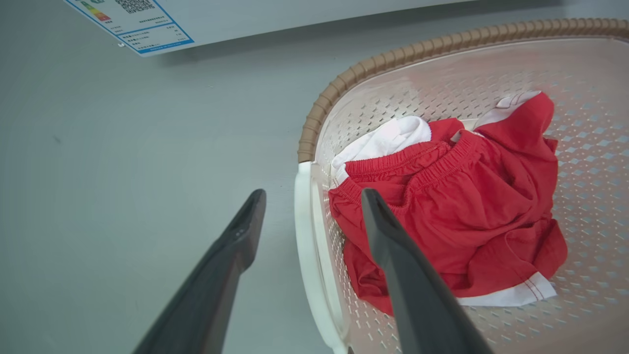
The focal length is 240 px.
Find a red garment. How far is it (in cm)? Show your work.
Pixel: (466, 191)
Opposite edges: (432, 122), (478, 295)
Size in pixels = sqrt((478 - 432)**2 + (295 - 122)**2) = 179 px
Physical size ~ 18.2 cm
Distance from the camera = focal length * physical size / size in pixels = 240 * 18.2 / 179 = 24.4 cm
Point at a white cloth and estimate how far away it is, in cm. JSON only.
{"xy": [405, 132], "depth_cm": 24.9}
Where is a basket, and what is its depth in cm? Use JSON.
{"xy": [440, 79], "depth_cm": 18.9}
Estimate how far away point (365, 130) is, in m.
0.242
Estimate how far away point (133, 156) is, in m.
0.300
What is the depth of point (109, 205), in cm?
29.6
